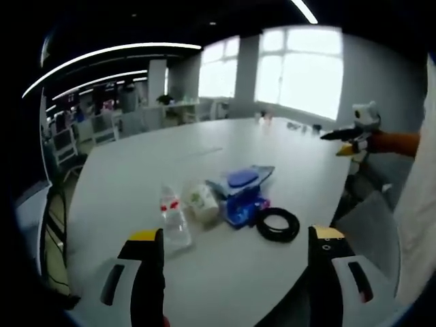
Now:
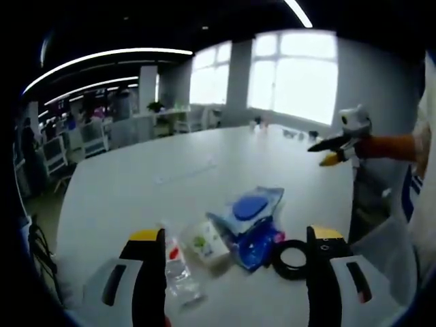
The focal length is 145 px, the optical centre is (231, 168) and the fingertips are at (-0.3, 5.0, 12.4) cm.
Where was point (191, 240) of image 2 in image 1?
[189, 196]
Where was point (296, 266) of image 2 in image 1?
[279, 228]
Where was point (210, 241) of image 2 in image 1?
[204, 197]
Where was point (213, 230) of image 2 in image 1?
[208, 191]
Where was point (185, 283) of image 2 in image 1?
[180, 231]
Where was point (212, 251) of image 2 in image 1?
[204, 204]
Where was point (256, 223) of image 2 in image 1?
[244, 189]
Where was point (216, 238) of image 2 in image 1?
[209, 195]
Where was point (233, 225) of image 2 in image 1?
[225, 190]
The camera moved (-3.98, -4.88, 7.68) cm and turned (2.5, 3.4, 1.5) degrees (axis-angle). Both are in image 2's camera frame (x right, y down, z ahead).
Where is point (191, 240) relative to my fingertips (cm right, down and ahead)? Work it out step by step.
In image 1: (189, 196)
Lens distortion: too large to triangulate
Depth by eye ≈ 23.0 cm
Right of the camera ≈ -7.1 cm
Down from the camera ≈ 13.0 cm
Offset = (right, down, depth) - fingertips = (-7.1, 13.0, 23.0) - (-0.3, 5.0, 12.4) = (-6.8, 8.0, 10.6) cm
Between the fingers? no
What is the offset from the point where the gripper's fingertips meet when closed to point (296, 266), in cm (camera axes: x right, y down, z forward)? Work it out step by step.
In image 1: (279, 228)
Lens distortion: too large to triangulate
Depth by eye ≈ 23.1 cm
Right of the camera ≈ 13.7 cm
Down from the camera ≈ 20.6 cm
Offset = (right, down, depth) - fingertips = (13.7, 20.6, 23.1) - (-0.3, 5.0, 12.4) = (14.0, 15.6, 10.7) cm
Between the fingers? no
